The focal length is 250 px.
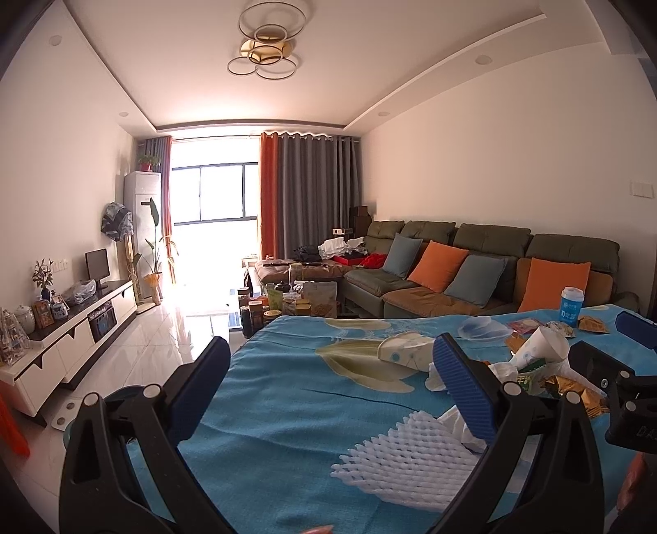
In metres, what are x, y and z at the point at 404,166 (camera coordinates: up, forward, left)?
(1.241, 2.932, -0.908)

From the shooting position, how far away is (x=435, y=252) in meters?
1.943

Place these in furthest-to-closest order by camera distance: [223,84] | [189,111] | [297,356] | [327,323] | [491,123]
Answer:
[189,111]
[223,84]
[491,123]
[327,323]
[297,356]

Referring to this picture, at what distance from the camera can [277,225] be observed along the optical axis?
3.681 m

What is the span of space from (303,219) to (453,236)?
7.697ft

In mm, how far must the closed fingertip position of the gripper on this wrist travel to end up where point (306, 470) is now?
134

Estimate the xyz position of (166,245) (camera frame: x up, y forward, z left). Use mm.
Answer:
(279, 3036, 2357)

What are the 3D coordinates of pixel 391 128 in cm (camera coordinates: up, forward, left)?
(188.4, 305.9, -82.4)

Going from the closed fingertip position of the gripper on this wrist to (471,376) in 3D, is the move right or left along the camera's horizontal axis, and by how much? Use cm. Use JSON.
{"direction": "right", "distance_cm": 4.9}

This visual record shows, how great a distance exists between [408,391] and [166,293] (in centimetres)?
360.9

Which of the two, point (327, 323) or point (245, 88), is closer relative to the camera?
point (327, 323)

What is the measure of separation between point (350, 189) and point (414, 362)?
12.960 feet

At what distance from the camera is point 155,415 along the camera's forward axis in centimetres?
4.9

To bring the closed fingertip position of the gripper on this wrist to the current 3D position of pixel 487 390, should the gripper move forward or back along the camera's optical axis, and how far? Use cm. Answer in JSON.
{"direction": "back", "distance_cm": 6.7}

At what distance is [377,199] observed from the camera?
141.43 inches

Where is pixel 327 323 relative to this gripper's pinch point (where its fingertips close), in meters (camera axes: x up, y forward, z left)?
(-0.074, 0.331, 0.008)

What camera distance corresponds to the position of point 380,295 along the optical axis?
1.887 m

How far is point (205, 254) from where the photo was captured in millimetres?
3629

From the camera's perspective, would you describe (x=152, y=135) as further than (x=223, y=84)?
Yes

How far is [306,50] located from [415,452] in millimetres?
2457

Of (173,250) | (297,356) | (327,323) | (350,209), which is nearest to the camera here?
(297,356)

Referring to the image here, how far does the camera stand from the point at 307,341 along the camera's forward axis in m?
0.390

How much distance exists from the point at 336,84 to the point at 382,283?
215.1cm

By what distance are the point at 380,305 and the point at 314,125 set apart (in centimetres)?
289.4

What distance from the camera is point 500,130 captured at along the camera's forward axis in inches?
60.85

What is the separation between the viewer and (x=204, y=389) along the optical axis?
0.254ft

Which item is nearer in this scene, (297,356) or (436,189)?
(297,356)
